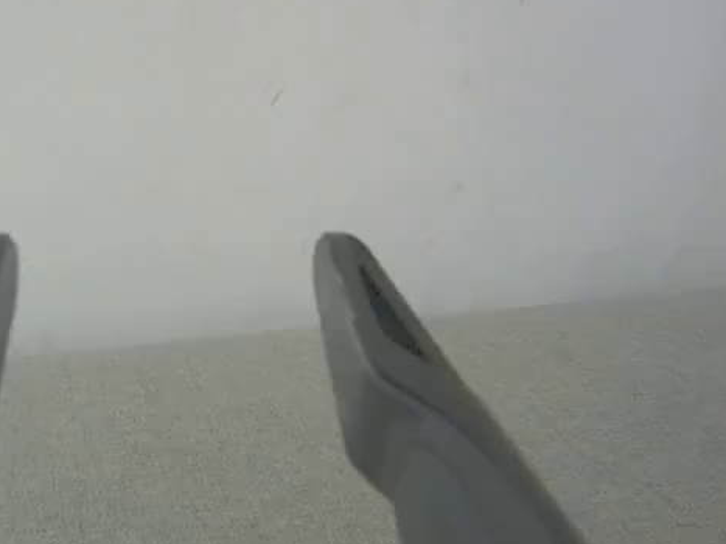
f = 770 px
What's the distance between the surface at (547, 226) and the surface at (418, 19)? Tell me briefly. Close to 217 mm.
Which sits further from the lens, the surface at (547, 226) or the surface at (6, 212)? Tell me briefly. the surface at (547, 226)
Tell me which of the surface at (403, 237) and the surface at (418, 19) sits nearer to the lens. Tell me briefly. Going with the surface at (418, 19).
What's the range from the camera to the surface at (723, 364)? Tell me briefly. About 503 mm.
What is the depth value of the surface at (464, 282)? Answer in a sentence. It's roughly 672 mm from the lens.
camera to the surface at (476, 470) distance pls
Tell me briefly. Looks like 74 mm.
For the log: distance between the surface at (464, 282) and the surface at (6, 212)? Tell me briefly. Just about 370 mm.
